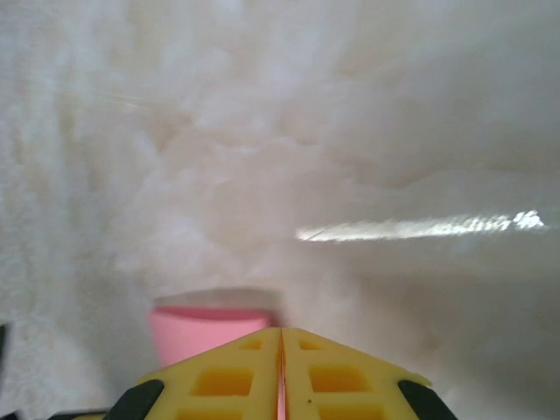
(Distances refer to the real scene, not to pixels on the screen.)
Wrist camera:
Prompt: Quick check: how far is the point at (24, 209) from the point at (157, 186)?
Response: 0.24 metres.

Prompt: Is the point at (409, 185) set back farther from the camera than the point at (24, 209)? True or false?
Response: False.

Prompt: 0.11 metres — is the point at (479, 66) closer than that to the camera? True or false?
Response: True.

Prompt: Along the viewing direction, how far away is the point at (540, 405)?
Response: 0.08 metres.

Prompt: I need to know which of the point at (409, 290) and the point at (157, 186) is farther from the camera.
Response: The point at (157, 186).

